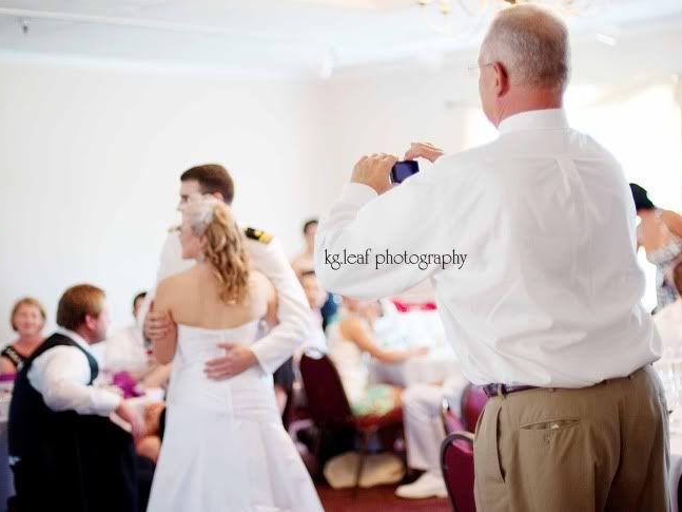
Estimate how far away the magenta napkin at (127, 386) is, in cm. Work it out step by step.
Opposite edges: (115, 372), (138, 397)
Real size ≈ 17.9 cm
Size in pixels = sqrt((138 - 115)^2 + (397 - 372)^2) = 34 px
Focal length ≈ 1100 px
Distance = focal length * real size / size in pixels = 1100 * 17.9 / 34 = 579.1 cm
